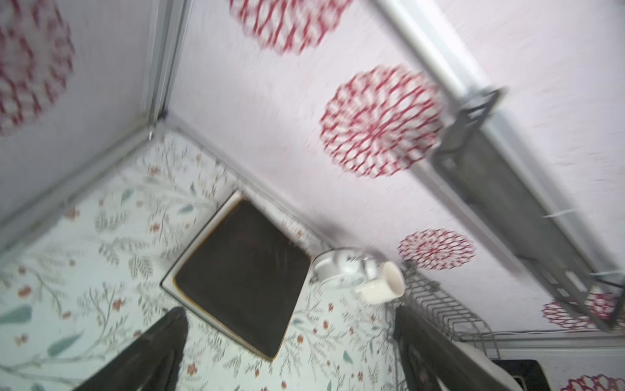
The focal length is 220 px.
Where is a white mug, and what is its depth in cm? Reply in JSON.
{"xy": [385, 288], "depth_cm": 51.7}
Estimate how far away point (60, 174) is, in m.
0.340
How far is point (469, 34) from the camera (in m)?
0.263
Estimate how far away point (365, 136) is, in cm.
40.4
